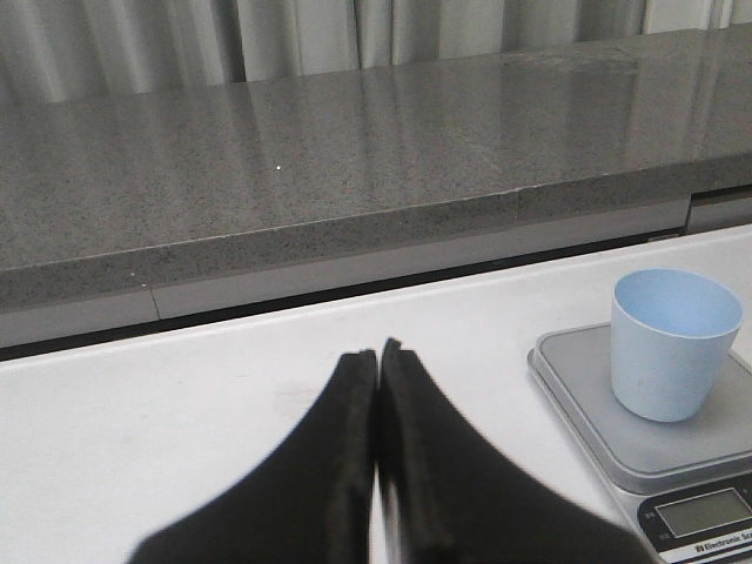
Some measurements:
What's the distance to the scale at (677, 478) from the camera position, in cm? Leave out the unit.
35.9

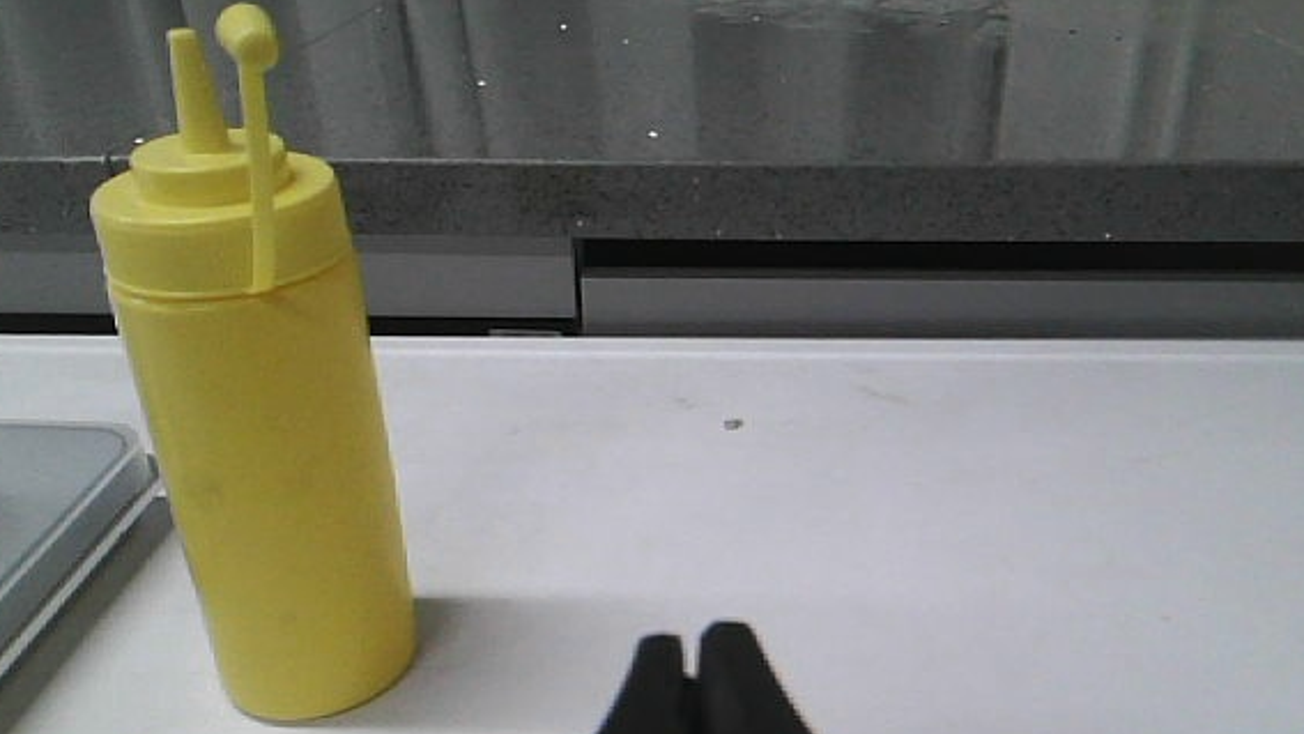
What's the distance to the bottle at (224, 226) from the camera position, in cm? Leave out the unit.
27.6

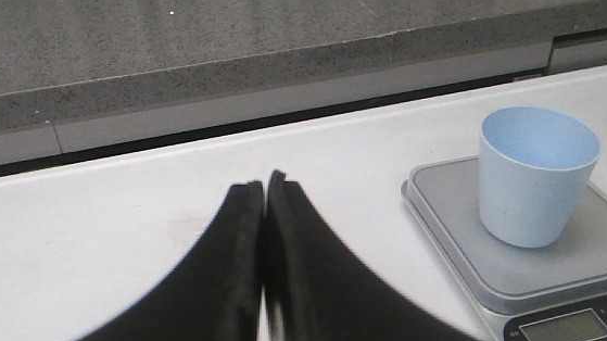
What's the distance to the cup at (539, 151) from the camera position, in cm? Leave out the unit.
39.8

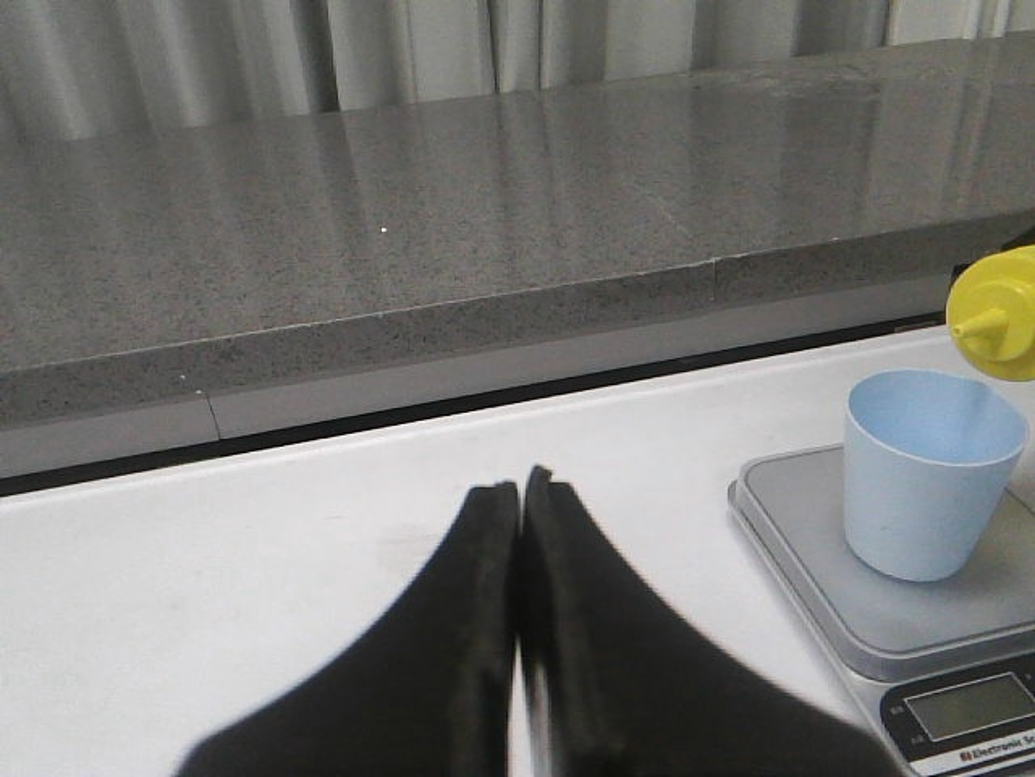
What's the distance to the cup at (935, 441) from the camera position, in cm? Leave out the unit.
39.6

